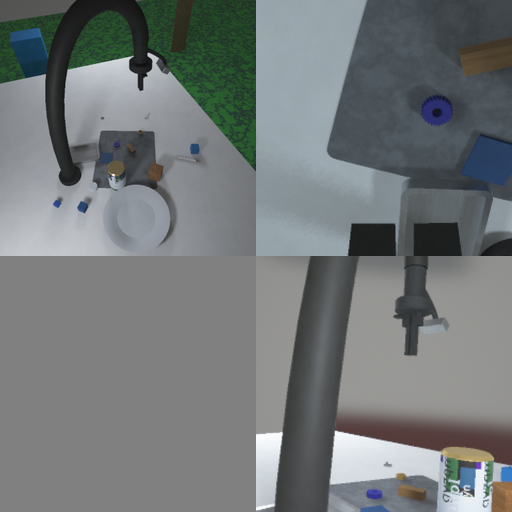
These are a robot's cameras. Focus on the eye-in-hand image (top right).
Can you tell how far the tile near (492, 160) is from the camera?
It's 16.6 inches away.
How far away does the block near (489, 56) sit from the point where this was shot?
13.8 inches.
Report the depth value at the gear near (434, 104).
Depth: 15.2 inches.
how far away is pixel (491, 165) from the camera in this shot
Around 16.7 inches.
the camera and pixel (483, 188) less than 40 inches apart? Reply YES or NO.
YES
So how far away from us is pixel (374, 217) in this picture?
The depth is 18.8 inches.
How big is the depth gap between pixel (312, 246) and pixel (302, 97)?
4.4 inches farther.
How far does the camera sit from pixel (495, 76)?
Around 14.9 inches.
